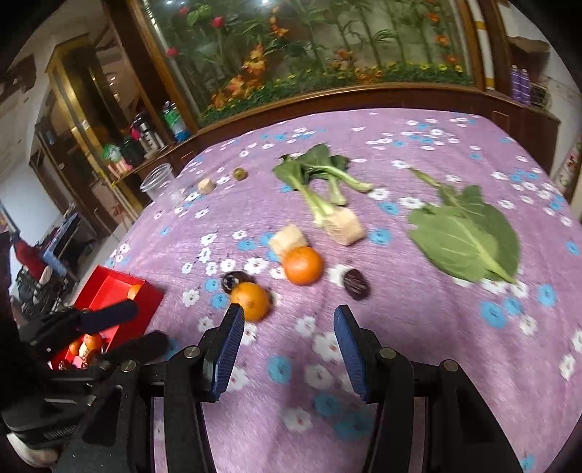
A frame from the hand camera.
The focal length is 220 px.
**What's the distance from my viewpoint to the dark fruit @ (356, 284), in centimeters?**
16.5

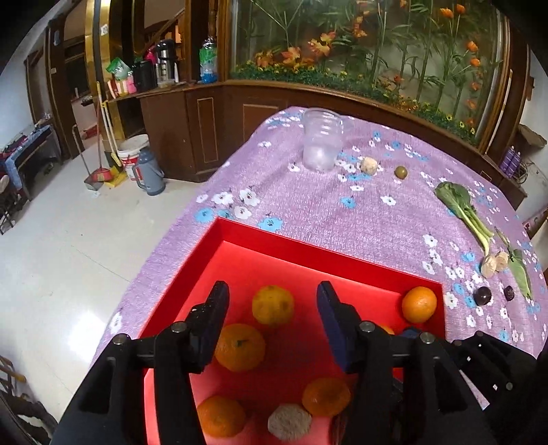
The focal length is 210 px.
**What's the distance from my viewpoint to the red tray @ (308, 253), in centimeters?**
18.5

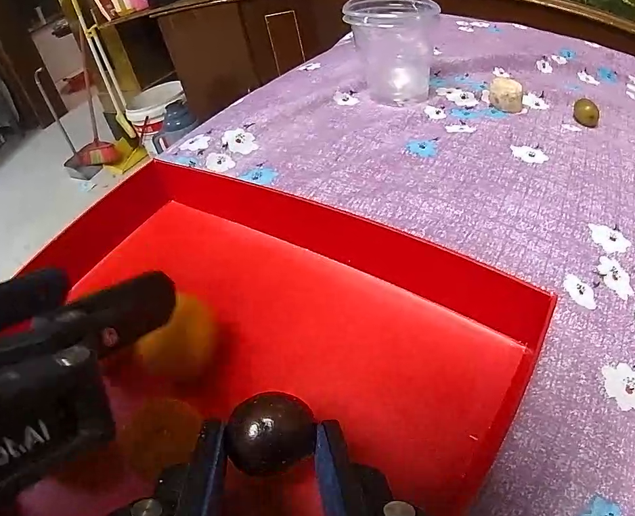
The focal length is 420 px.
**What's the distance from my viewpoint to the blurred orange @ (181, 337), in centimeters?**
14.9

